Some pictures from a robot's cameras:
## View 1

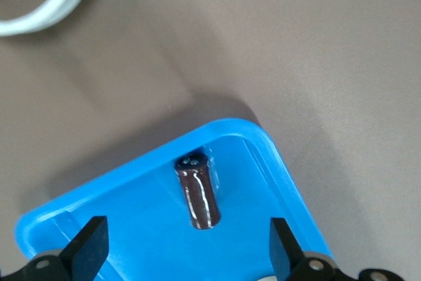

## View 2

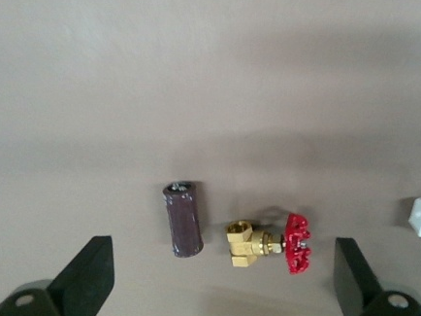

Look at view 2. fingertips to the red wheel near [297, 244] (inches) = 6.6
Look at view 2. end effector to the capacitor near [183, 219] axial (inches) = 6.4
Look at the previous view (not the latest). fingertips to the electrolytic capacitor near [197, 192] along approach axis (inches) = 3.1
